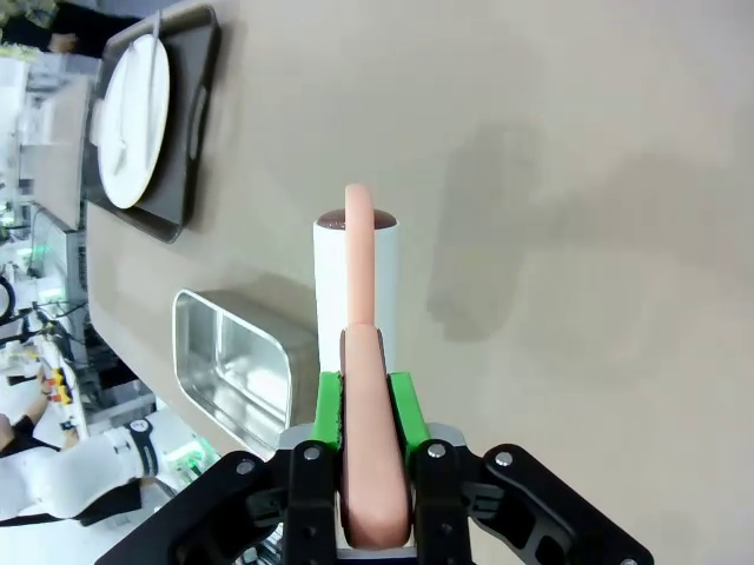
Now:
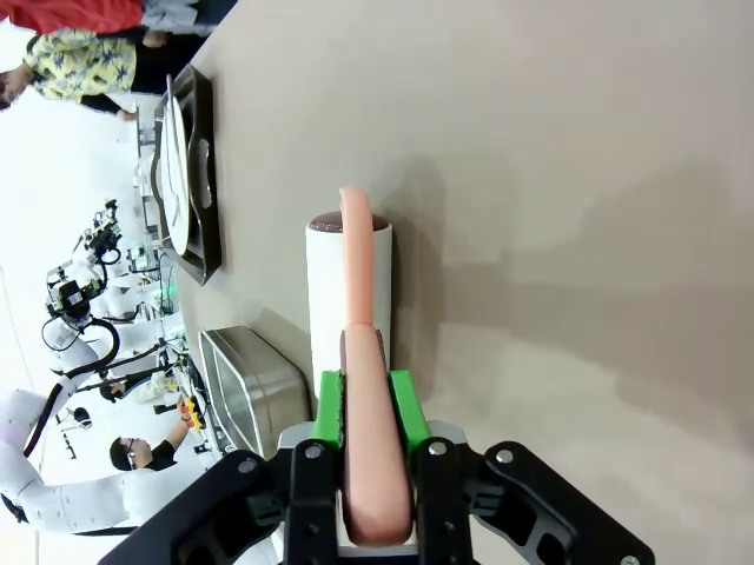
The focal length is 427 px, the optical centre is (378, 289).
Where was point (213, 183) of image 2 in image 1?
[201, 134]
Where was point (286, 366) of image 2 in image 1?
[305, 333]
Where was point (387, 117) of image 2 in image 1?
[512, 124]
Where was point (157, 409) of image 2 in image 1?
[11, 379]
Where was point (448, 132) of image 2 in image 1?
[575, 154]
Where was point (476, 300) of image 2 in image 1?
[576, 280]
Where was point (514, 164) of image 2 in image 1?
[627, 191]
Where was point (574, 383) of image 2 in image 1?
[645, 339]
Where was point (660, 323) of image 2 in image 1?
[706, 302]
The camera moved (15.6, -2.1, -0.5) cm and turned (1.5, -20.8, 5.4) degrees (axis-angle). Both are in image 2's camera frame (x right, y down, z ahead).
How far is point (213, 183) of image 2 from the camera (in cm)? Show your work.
Same point in image 1: (201, 134)
Lens distortion: too large to triangulate
Depth by eye ≈ 49.1 cm
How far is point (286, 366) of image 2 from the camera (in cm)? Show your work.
Same point in image 1: (305, 333)
Lens distortion: small
Without the rotation = (305, 333) rotated by (-1.5, 20.8, -5.4) degrees = (467, 344)
Shift in x = 467 - 286 = 181 px
Pixels from centre = 467 - 378 = 89 px
Depth = (focal length × move right - pixels from centre × move ahead) / shift = (427 × 15.6 - 89 × (-0.5)) / 181 = (6661.2 - (-44.5)) / 181 = 6705.7 / 181 = 37.0 cm
